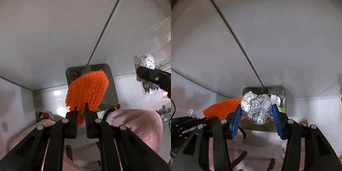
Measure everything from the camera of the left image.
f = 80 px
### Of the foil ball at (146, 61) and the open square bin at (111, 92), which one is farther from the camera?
open square bin

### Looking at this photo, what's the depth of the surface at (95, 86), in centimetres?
12.7

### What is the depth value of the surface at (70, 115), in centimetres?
9.1

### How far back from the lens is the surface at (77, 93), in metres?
0.107

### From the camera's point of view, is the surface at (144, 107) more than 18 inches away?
Yes

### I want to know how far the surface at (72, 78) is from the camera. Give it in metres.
0.301

